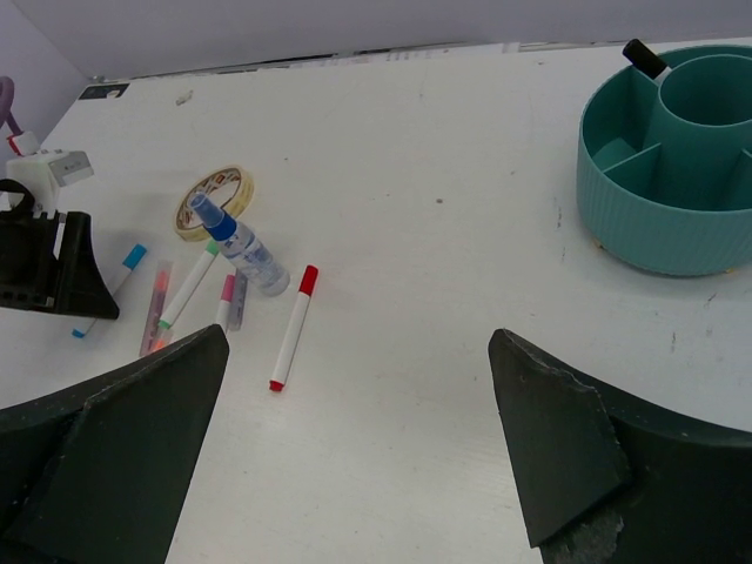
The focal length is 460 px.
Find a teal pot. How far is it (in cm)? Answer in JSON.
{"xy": [664, 159], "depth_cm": 29.8}
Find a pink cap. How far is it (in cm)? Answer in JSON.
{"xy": [228, 287], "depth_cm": 46.5}
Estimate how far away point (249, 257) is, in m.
0.399
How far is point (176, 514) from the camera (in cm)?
11.5
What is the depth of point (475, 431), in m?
0.334
